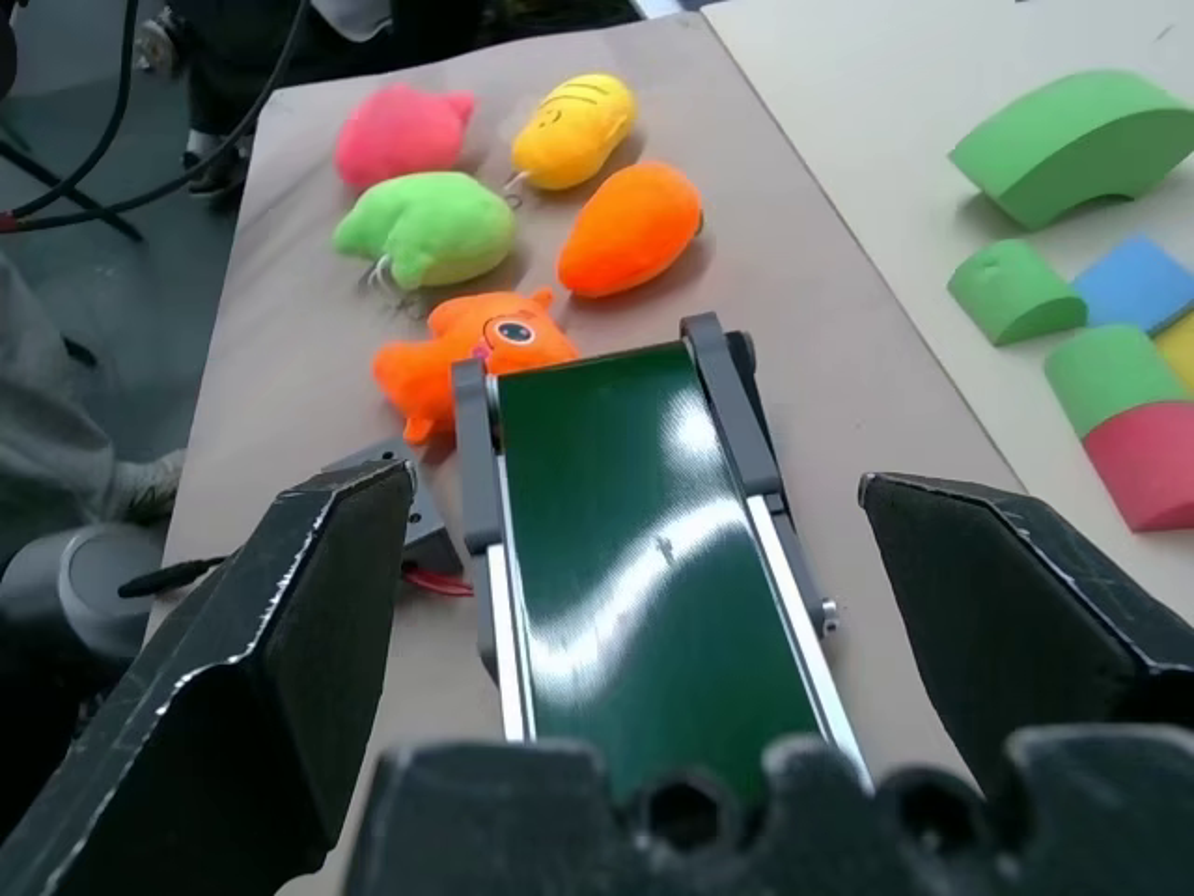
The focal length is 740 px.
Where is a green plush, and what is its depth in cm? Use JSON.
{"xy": [441, 228], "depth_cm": 39.6}
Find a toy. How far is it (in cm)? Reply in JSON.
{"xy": [504, 327], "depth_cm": 33.7}
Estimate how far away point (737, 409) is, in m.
0.261
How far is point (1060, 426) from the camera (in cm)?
32.5
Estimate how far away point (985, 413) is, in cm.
33.3
